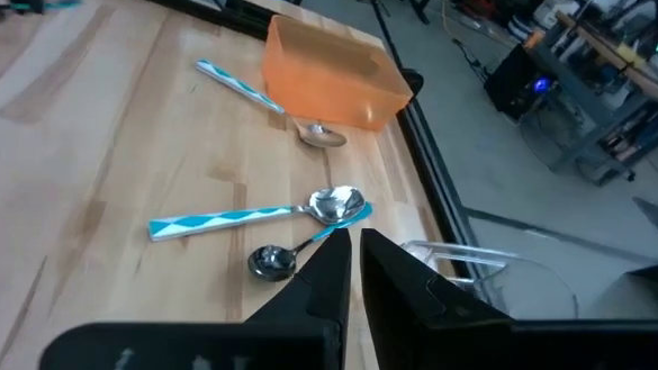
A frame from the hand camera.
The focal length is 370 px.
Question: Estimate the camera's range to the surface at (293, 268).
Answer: ~0.303 metres

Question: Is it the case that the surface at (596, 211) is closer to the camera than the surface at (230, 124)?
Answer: No

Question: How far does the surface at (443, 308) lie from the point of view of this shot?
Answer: ~0.062 metres

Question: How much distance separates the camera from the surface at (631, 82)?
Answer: ~2.744 metres

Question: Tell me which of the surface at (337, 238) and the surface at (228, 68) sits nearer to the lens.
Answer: The surface at (337, 238)

